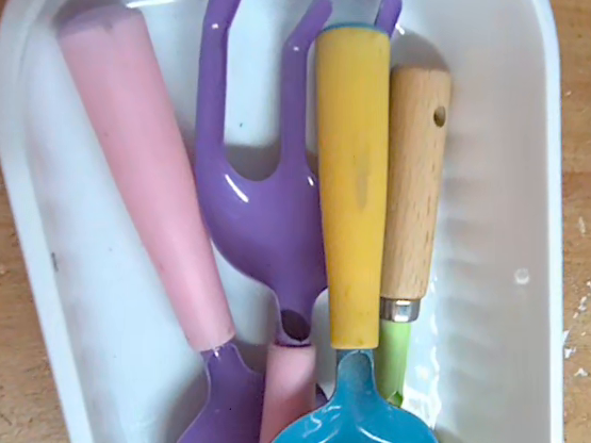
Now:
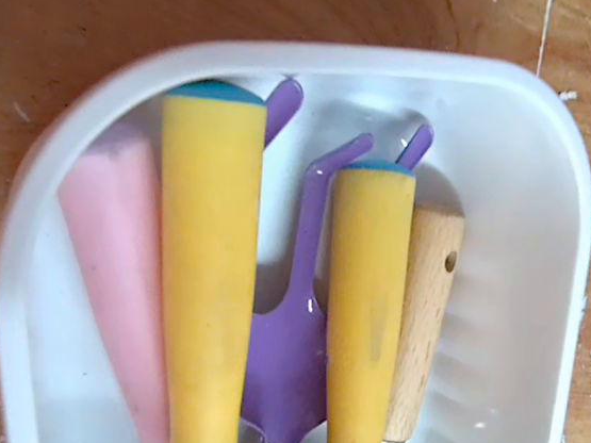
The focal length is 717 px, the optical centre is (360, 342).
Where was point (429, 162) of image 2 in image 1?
[405, 26]
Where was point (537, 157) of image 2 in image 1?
out of view
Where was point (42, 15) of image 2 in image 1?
out of view
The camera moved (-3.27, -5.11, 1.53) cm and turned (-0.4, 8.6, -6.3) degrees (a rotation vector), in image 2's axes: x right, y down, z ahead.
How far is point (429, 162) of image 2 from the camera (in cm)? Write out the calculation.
Same point in image 1: (405, 26)
Lens distortion: small, but non-square pixels can throw off triangulation
Depth by eye ~ 24.7 cm
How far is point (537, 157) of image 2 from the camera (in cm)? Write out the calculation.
Same point in image 1: out of view, so can't triangulate
Depth by eye ~ 21.2 cm
